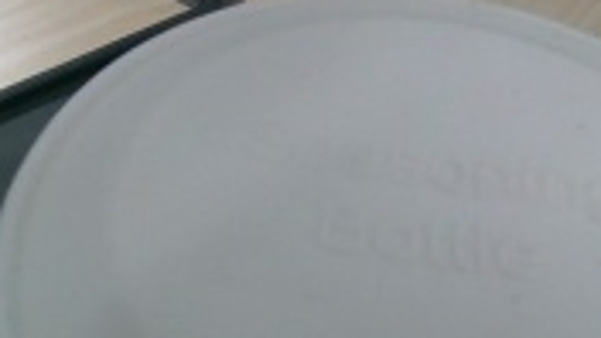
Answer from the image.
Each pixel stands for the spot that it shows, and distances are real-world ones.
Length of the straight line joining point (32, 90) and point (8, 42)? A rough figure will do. Close to 5cm.
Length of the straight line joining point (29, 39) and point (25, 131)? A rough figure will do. Close to 8cm.
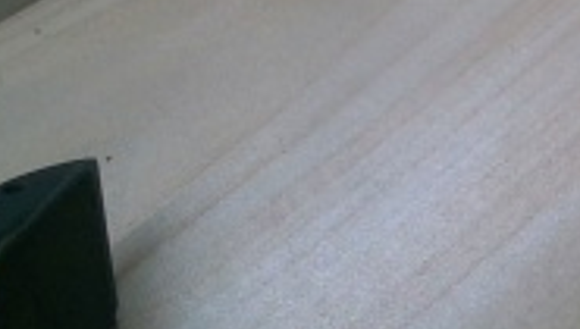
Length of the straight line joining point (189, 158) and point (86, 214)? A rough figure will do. Close to 5cm.
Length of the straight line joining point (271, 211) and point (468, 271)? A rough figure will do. Close to 4cm.
